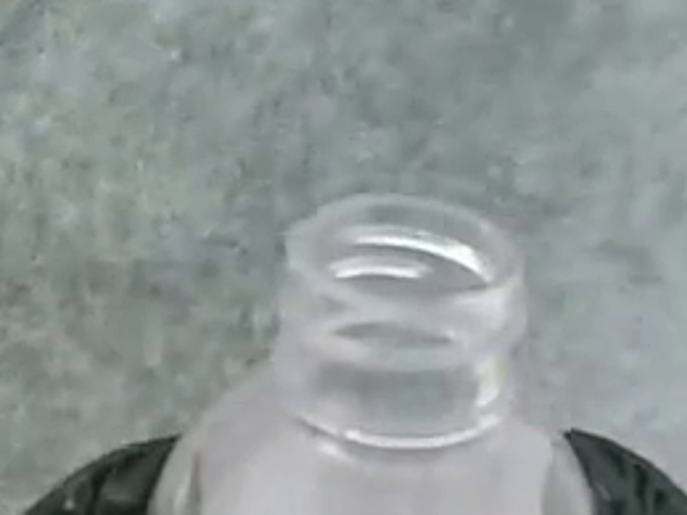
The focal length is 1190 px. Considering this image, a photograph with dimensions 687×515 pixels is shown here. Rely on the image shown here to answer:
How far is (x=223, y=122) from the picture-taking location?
26.4 centimetres

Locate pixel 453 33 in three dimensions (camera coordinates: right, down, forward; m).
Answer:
(0.026, -0.052, 0.277)

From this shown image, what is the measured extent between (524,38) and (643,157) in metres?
0.043

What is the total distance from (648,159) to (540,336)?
5.2cm

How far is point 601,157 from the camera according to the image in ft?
0.945

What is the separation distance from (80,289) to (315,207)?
54 mm

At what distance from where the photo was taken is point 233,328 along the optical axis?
26.5 cm

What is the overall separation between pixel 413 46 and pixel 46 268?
3.75 inches

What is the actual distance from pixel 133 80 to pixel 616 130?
116 mm

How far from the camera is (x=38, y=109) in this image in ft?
0.832

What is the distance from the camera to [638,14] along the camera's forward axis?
0.947ft

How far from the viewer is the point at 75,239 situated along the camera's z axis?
10.10 inches

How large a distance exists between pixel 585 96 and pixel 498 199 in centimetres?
3.4

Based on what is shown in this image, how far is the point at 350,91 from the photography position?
0.271 meters

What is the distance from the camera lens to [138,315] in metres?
0.261

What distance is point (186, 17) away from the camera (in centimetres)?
26.1

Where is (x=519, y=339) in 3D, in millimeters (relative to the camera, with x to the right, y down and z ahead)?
(42, 20, 285)

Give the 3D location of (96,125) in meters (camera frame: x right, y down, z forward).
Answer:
(-0.052, -0.028, 0.257)
